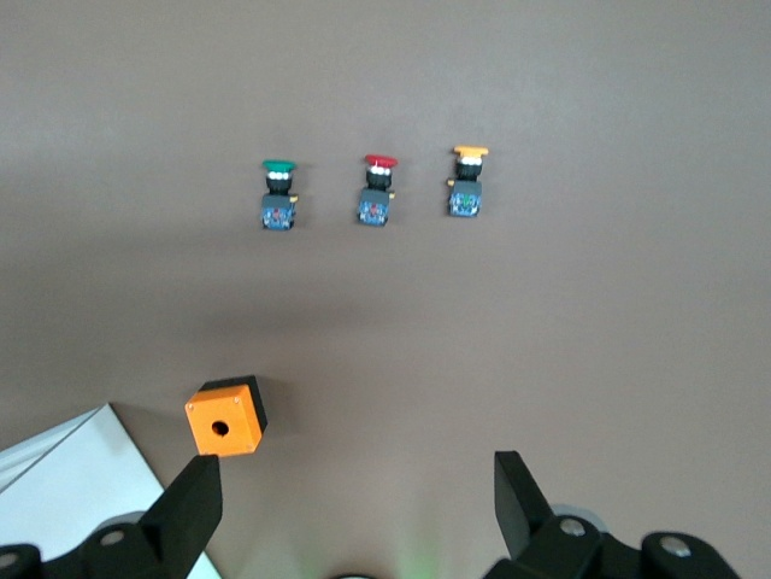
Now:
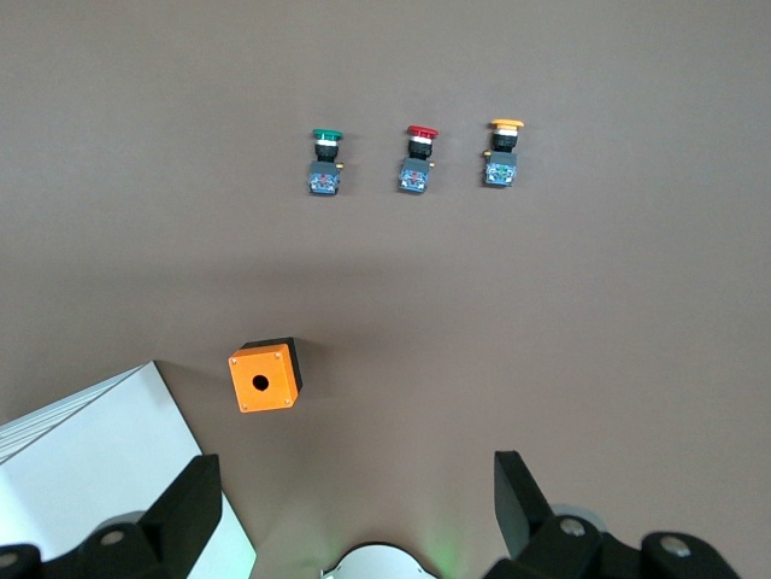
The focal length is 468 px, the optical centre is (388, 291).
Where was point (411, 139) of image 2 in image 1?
[369, 169]
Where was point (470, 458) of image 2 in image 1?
[444, 490]
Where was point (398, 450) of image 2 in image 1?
[369, 484]
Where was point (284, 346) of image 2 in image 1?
[245, 388]
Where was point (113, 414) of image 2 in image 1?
[62, 473]
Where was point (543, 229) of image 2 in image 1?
[512, 259]
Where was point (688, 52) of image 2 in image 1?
[660, 70]
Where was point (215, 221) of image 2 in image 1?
[164, 258]
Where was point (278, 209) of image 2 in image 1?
[232, 244]
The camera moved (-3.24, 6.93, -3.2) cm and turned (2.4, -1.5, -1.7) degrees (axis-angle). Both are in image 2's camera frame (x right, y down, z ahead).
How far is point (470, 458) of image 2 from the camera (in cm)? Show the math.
Match in image 1: (444, 490)
Lens distortion: small
Without the rotation = (444, 490) rotated by (-2.4, 1.5, 1.7) degrees = (451, 516)
Disparity in y = 516 - 458 = 58 px
Pixels from centre = 516 - 291 = 225 px
Depth = (focal length * move down - pixels from centre * move ahead) / disparity = (468 * 6.93 - 225 * (-3.2)) / 58 = (3243.24 - (-720)) / 58 = 3963.24 / 58 = 68.3 cm
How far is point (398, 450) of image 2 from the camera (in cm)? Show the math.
Match in image 1: (369, 484)
Lens distortion: small
Without the rotation = (369, 484) rotated by (-2.4, 1.5, 1.7) degrees = (375, 507)
Disparity in y = 507 - 450 = 57 px
Pixels from centre = 507 - 291 = 216 px
Depth = (focal length * move down - pixels from centre * move ahead) / disparity = (468 * 6.93 - 216 * (-3.2)) / 57 = (3243.24 - (-691.2)) / 57 = 3934.44 / 57 = 69.0 cm
